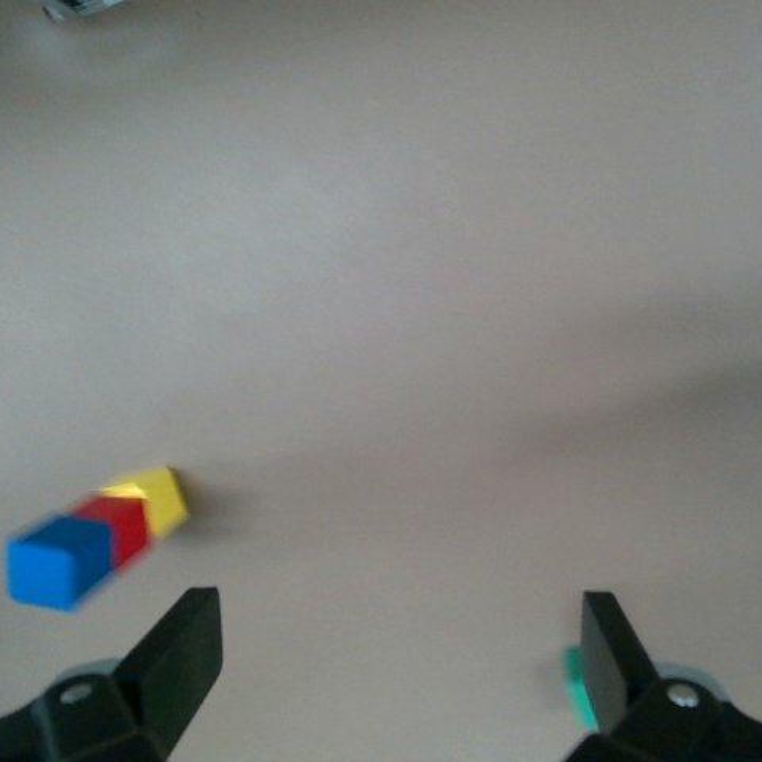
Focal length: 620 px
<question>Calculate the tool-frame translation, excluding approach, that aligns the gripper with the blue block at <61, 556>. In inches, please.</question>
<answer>left: 10 in / down: 4 in</answer>
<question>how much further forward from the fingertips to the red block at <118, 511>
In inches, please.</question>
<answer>approx. 13 in</answer>
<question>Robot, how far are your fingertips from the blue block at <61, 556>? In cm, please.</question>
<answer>approx. 39 cm</answer>
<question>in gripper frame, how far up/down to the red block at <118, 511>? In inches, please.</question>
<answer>down: 3 in</answer>
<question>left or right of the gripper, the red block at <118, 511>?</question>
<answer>left</answer>
